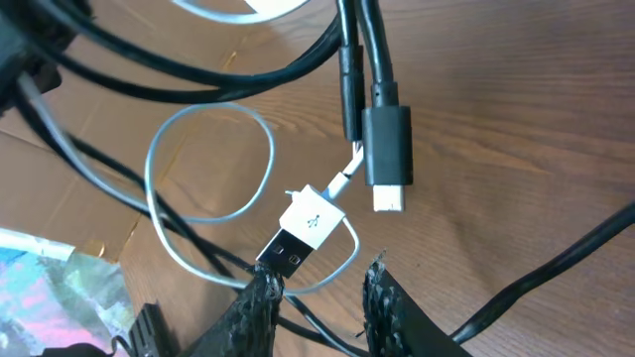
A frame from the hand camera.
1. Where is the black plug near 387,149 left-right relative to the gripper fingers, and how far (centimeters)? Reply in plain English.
Seen from the wrist camera, the black plug near 387,149 is offset from the fingertips by 2.3 cm to the right.
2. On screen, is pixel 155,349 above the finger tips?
No.
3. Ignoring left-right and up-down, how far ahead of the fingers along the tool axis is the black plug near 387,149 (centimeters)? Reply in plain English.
To be level with the black plug near 387,149, the gripper must still advance 2.6 cm.
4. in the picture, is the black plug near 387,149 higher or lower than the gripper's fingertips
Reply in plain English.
In the picture, the black plug near 387,149 appears higher than the gripper's fingertips.
